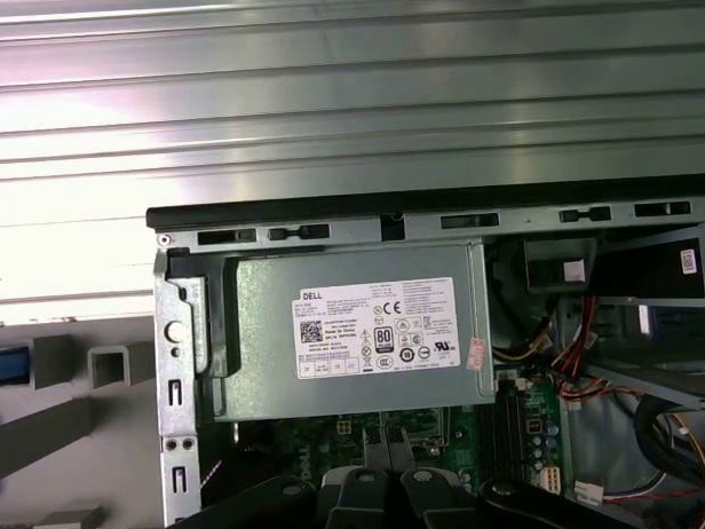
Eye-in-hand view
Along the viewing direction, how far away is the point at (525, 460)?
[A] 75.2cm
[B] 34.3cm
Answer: B
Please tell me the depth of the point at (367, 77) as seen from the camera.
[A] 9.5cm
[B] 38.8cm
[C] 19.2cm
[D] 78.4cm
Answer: B
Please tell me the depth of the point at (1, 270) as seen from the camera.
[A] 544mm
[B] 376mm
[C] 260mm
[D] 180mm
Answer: B
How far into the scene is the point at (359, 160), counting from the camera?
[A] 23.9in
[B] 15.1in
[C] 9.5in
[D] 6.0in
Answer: B
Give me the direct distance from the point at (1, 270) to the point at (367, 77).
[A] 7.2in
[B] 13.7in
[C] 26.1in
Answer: B
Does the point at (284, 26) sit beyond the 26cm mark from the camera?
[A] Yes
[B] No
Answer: A
